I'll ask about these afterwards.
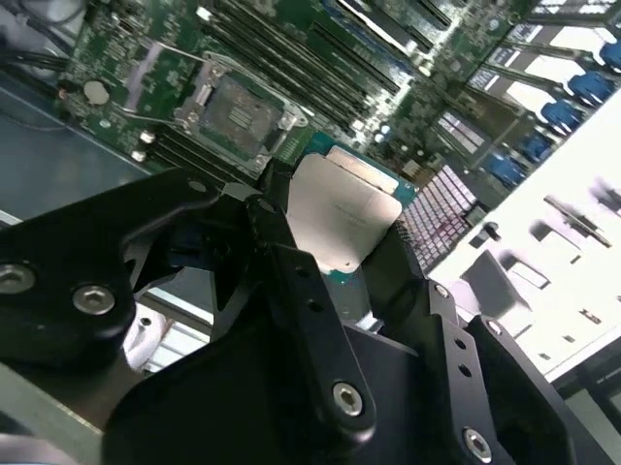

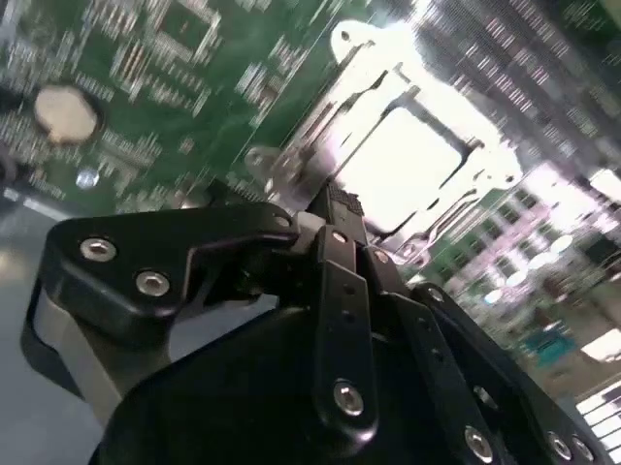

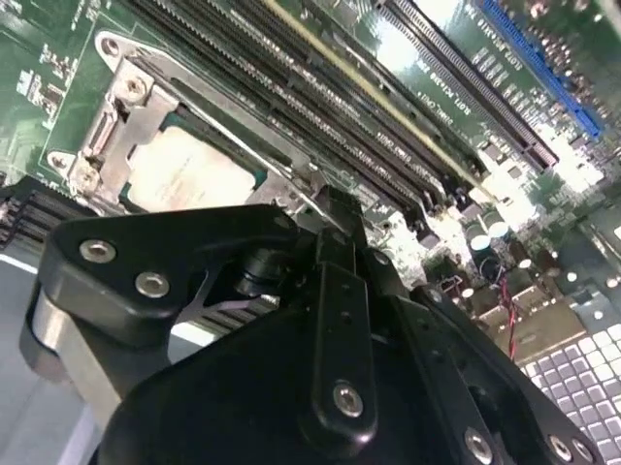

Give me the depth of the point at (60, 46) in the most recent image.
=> 12.9 cm
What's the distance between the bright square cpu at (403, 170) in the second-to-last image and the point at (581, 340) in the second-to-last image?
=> 13.8 cm
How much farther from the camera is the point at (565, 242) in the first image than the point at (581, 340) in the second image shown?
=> 21.2 cm
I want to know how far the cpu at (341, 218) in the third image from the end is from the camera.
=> 14.8 cm
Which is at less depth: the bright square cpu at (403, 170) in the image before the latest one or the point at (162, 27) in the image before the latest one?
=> The point at (162, 27) in the image before the latest one
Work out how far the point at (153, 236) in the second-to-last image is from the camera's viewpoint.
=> 8.4 cm
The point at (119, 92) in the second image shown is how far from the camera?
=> 14.0 cm
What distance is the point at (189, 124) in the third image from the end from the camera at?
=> 34.5 cm
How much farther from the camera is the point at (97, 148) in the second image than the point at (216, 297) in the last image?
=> 4.8 cm
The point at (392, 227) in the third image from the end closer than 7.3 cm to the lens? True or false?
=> False
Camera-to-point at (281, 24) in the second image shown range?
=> 13.1 cm
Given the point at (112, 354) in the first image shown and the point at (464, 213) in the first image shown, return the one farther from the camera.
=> The point at (464, 213) in the first image shown
